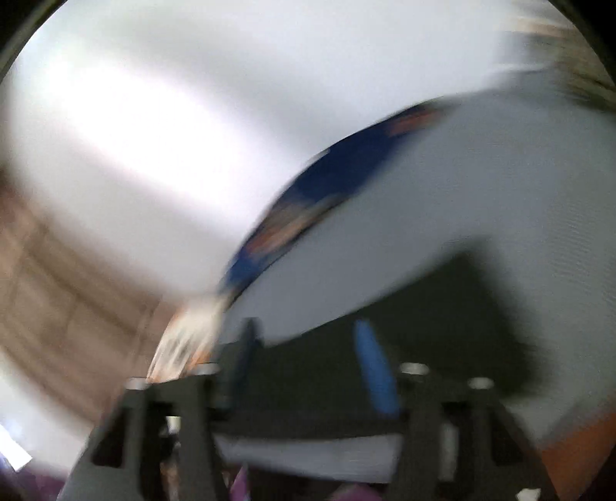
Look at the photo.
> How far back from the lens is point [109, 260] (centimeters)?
Around 104 cm.
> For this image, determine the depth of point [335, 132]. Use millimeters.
Around 563 mm.
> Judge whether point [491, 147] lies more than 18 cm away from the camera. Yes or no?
Yes.
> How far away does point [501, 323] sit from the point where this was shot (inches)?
Around 6 in.
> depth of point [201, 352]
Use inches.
Around 33 in.
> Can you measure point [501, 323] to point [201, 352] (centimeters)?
Around 96 cm.
